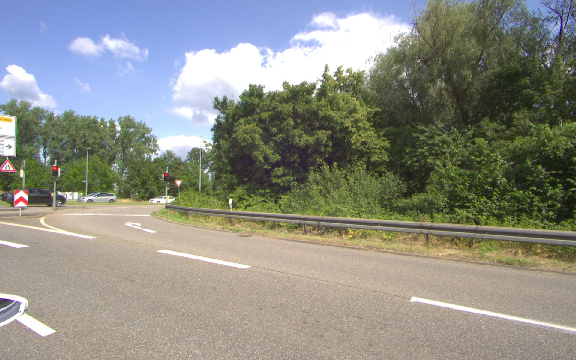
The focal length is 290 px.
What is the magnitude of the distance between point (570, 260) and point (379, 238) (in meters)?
4.44

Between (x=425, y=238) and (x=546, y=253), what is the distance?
2.72 metres

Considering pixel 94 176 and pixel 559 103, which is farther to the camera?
pixel 94 176

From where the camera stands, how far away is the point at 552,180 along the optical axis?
940 cm

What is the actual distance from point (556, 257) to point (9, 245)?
13.6m

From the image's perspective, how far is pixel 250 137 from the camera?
2105cm

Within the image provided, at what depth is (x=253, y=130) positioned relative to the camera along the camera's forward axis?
20685mm

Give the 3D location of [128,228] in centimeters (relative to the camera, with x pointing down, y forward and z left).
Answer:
(164, 1176, 640)

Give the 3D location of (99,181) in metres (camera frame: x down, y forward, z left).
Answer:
(-1.09, 77.87, 49.92)

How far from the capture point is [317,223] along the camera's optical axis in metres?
9.97

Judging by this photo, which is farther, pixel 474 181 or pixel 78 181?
pixel 78 181

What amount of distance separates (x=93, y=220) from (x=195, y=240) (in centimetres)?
832

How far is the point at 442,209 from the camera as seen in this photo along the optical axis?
10977 mm

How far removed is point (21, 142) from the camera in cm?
1877

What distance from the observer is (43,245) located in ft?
25.3

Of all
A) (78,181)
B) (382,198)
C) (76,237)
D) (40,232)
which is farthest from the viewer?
(78,181)

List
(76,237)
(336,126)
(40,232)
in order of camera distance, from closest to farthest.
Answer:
(76,237), (40,232), (336,126)

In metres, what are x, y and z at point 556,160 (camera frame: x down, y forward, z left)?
(-0.82, 9.91, -9.03)

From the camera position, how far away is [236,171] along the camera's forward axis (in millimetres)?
27385

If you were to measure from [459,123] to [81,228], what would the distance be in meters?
24.6

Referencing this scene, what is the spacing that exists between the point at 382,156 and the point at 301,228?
588 inches

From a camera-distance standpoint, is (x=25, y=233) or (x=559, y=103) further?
(x=559, y=103)

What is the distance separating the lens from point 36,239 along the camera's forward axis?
856cm
